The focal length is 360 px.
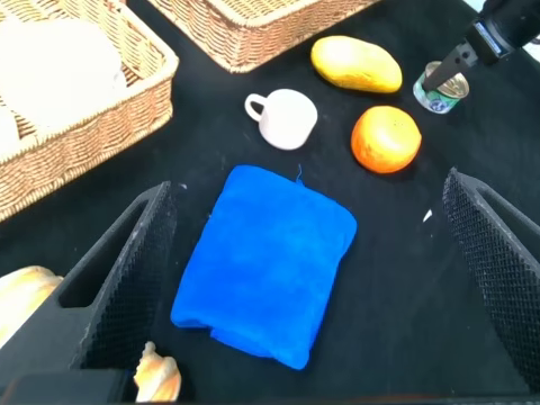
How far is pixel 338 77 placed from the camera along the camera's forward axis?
0.443m

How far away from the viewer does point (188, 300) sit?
0.850ft

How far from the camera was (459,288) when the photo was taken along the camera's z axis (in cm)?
36.2

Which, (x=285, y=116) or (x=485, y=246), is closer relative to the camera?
(x=485, y=246)

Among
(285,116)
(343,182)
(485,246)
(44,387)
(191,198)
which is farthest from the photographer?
(343,182)

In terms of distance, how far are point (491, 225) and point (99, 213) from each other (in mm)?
290

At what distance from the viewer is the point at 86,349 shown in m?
0.066

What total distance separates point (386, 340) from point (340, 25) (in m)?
0.448

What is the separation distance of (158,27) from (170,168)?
0.202m

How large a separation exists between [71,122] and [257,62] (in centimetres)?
24.2

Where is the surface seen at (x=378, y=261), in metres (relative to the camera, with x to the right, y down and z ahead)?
(0.107, 0.058, 0.353)

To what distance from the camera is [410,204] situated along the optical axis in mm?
401

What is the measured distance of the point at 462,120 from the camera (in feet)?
1.655

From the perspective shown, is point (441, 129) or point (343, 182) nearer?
point (343, 182)

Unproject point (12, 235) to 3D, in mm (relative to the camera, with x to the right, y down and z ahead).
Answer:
(-196, 25, 281)

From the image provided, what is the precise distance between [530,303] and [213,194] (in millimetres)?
284

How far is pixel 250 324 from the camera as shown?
0.248 metres

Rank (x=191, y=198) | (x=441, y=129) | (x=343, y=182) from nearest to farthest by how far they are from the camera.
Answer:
(x=191, y=198)
(x=343, y=182)
(x=441, y=129)

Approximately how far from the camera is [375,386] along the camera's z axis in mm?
292

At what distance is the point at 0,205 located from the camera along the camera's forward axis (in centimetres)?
27.2

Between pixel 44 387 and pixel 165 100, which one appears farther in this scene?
pixel 165 100

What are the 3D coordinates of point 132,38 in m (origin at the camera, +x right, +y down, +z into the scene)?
(-0.130, -0.155, 0.344)

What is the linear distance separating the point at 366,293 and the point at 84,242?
0.245 meters
